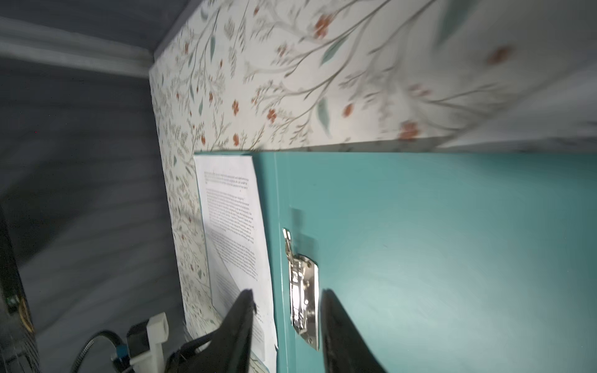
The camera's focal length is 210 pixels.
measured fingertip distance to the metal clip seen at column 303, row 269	142 millimeters
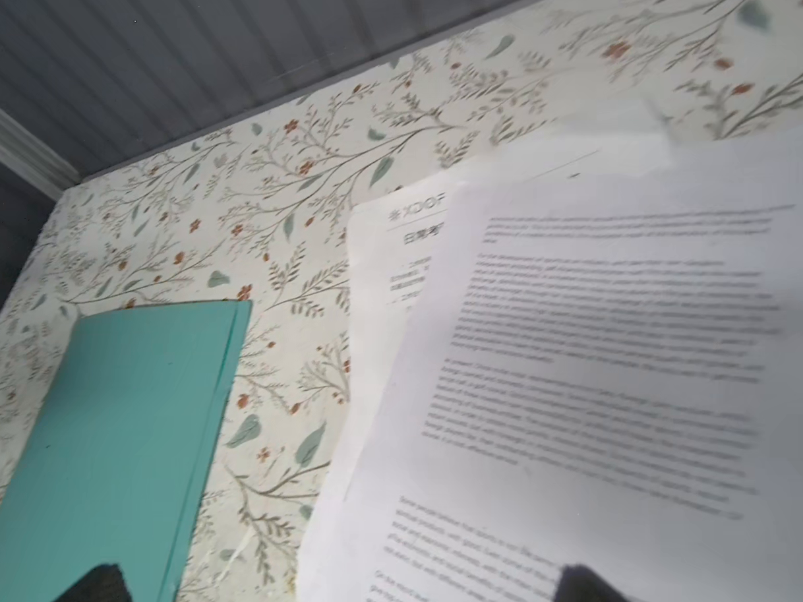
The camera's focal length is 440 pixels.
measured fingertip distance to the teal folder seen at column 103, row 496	357 millimeters
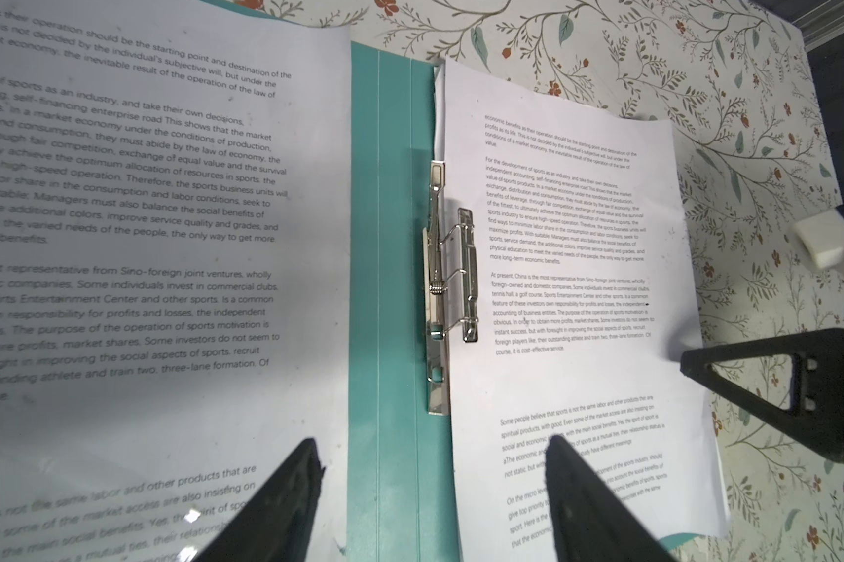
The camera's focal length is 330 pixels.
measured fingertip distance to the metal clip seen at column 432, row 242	115 millimeters
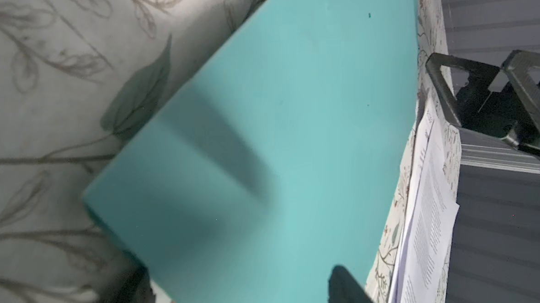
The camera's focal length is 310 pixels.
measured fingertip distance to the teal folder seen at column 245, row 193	28 millimeters
